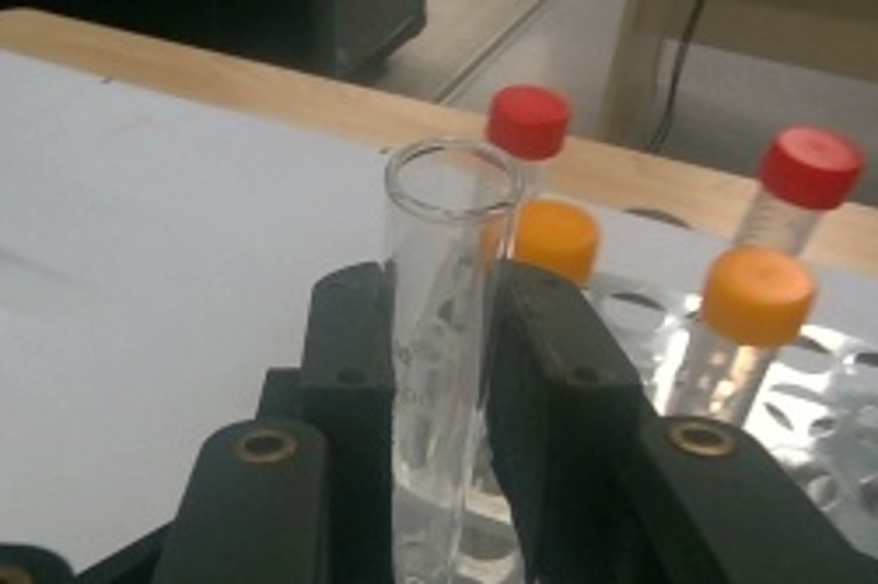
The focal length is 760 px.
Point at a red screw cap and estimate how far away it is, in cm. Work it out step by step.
Pixel: (813, 162)
Endpoints: (769, 147), (851, 188)
Size in pixels = sqrt((851 - 769)^2 + (188 - 147)^2) = 92 px
True size: about 2.0 cm
Distance = focal length * true size / size in pixels = 760 * 2.0 / 92 = 16.5 cm
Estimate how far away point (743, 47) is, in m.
1.373
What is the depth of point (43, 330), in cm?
32.3
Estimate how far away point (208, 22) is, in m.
1.427
